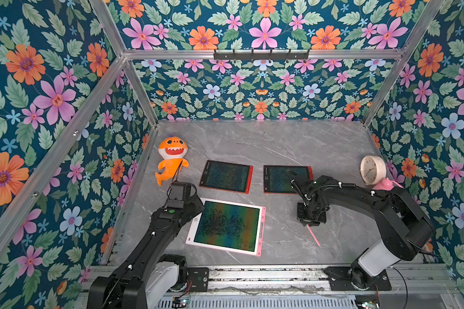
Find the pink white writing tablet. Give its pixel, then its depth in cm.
(238, 227), 86.6 cm
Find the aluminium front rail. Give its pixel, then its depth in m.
(222, 279), 0.767 m
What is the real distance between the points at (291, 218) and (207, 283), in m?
0.384
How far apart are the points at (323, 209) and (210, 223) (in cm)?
43.5
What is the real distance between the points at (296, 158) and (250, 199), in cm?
30.6
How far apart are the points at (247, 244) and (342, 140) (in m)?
0.702
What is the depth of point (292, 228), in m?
0.867
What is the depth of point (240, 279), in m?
0.765
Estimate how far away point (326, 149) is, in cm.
111.3
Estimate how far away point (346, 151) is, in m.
1.105
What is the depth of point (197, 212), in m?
0.784
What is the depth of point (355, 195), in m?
0.547
